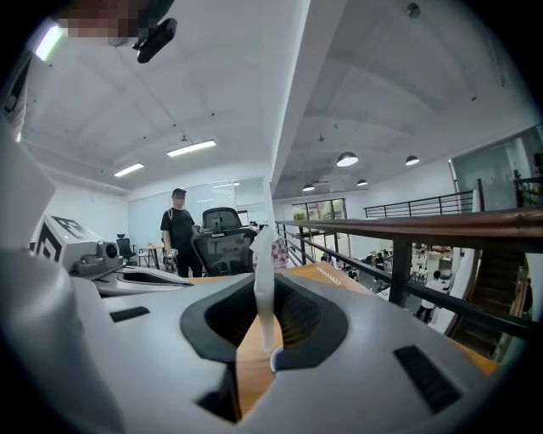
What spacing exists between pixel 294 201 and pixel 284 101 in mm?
6054

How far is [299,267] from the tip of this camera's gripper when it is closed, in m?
0.693

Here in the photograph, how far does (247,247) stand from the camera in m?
1.068

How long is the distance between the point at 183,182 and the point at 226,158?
161.6 centimetres

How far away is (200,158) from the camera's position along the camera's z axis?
366.9 cm

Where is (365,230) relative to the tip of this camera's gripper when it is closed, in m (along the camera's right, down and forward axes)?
(0.430, 0.023, 0.391)

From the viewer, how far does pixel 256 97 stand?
2.267 metres

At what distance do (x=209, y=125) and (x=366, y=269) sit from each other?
13.471 ft

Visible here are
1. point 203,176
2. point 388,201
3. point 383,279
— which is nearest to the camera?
point 383,279

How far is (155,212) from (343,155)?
19.222ft

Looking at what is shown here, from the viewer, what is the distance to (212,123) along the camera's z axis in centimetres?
280.6

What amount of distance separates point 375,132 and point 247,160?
15.304 ft

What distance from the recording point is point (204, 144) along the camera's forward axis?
2.488 m

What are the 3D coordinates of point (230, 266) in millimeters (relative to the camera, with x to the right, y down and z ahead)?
(-367, 478, 1093)

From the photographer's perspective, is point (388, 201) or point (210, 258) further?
point (388, 201)

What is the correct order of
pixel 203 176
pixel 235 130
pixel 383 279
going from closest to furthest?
pixel 383 279, pixel 235 130, pixel 203 176

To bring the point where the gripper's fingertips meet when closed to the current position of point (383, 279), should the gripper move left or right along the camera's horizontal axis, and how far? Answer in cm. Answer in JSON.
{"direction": "right", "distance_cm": 47.7}

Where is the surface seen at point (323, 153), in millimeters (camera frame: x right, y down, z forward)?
(2185, -2527, 4788)

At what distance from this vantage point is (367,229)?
0.481 metres

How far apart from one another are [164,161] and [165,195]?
3.952 feet

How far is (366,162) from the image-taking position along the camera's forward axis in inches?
219.61

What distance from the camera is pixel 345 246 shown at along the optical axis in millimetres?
7523

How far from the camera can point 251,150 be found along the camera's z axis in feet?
12.446

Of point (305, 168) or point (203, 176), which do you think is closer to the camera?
point (203, 176)

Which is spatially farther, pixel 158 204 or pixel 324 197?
pixel 324 197

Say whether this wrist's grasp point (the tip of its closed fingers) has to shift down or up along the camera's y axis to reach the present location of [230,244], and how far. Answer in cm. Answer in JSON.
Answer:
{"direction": "down", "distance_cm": 20.4}

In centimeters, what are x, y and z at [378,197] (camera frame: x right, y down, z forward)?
(616.2, -92.6, 602.6)
